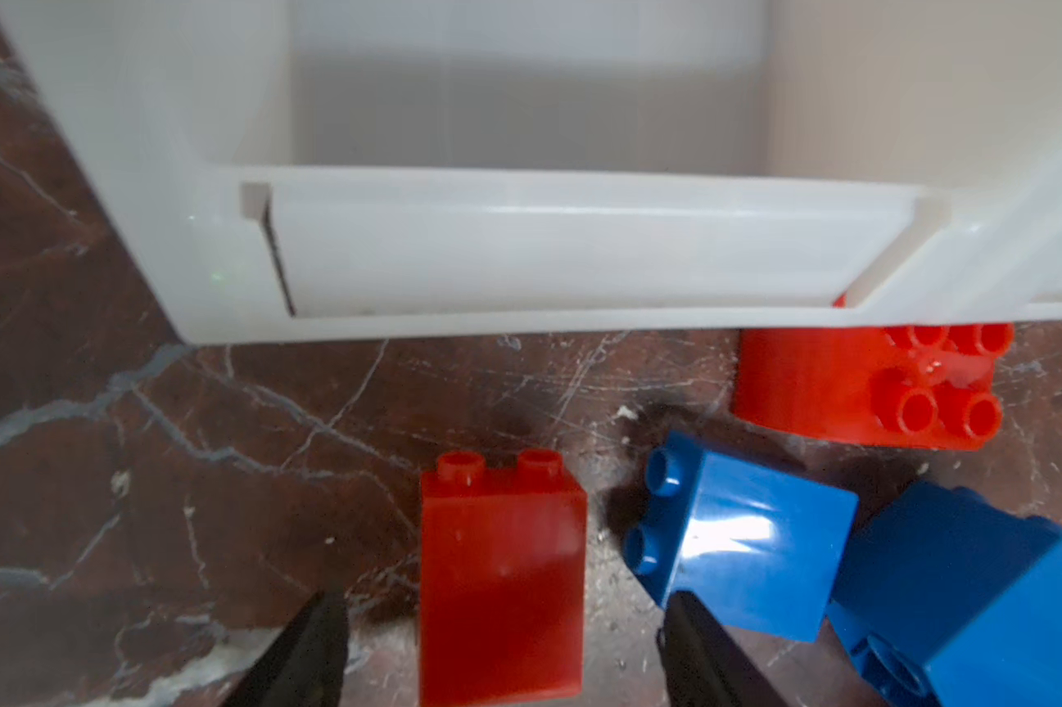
true width of the small red lego	3.2 centimeters
the small red lego range from camera	10.4 centimeters
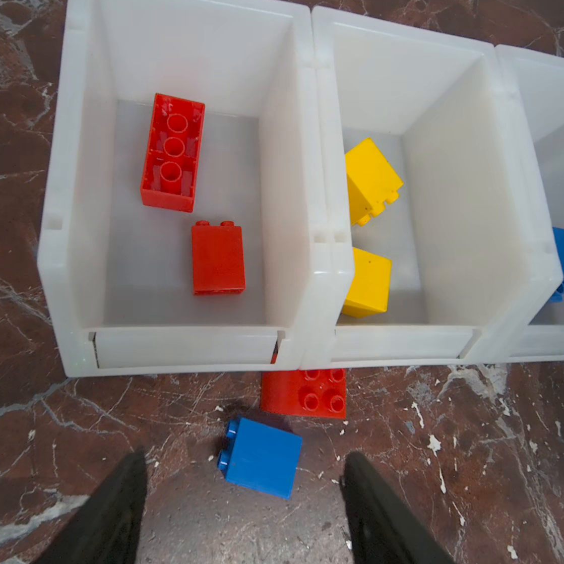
true width of the blue lego	4.2 centimeters
the blue lego range from camera	19.1 centimeters
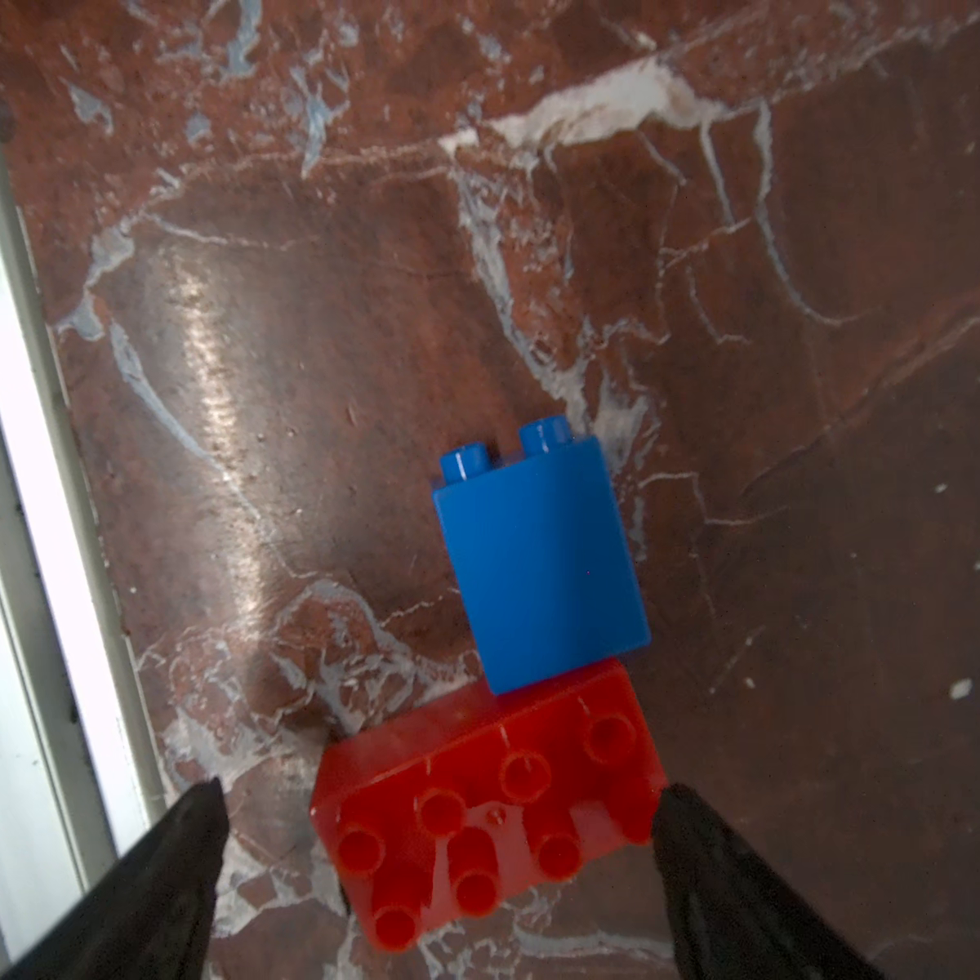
true width of the square blue brick near (541, 560)	3.2 centimeters
the marble table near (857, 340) range from camera	11.3 centimeters
